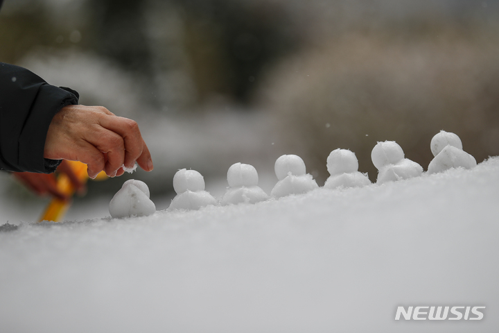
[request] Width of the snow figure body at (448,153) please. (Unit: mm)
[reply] 58
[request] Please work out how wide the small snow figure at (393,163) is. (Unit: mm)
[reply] 49
